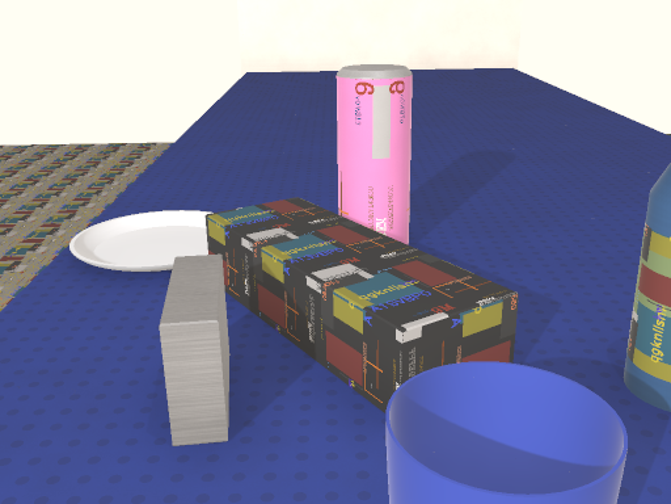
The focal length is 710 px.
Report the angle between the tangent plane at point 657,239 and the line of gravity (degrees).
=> 0
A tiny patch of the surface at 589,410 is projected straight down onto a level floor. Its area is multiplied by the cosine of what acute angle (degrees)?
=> 88
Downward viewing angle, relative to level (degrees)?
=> 20
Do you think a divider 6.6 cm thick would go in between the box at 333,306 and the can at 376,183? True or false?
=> False.
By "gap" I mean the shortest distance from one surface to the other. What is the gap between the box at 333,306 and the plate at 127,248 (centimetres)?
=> 1.8
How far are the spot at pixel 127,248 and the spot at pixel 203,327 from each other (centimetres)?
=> 27.4
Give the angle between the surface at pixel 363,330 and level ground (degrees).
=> 90
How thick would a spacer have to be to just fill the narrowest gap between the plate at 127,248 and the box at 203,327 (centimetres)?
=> 11.8
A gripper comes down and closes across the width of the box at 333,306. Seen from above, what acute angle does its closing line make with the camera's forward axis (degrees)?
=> 57
